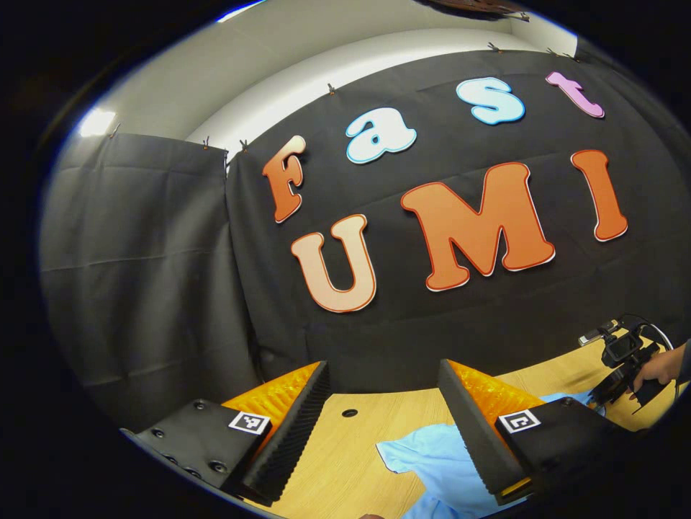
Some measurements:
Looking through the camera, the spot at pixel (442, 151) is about 23 in away.
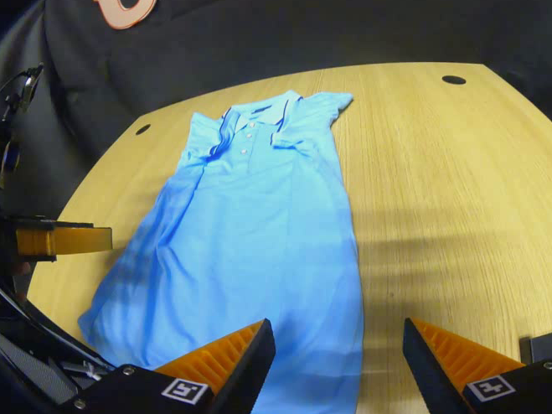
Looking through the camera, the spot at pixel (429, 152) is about 12 in away.
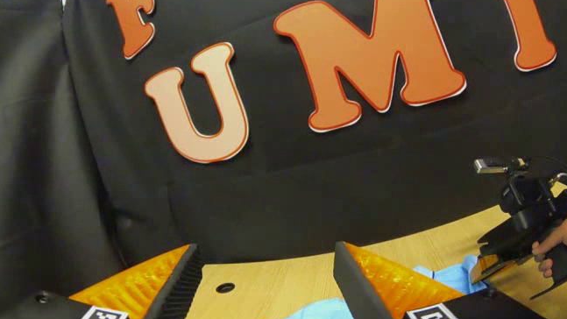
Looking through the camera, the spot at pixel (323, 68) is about 23 in away.
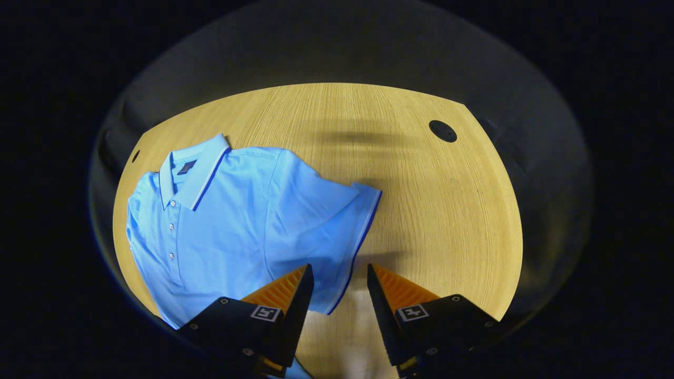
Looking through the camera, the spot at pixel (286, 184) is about 6 in away.
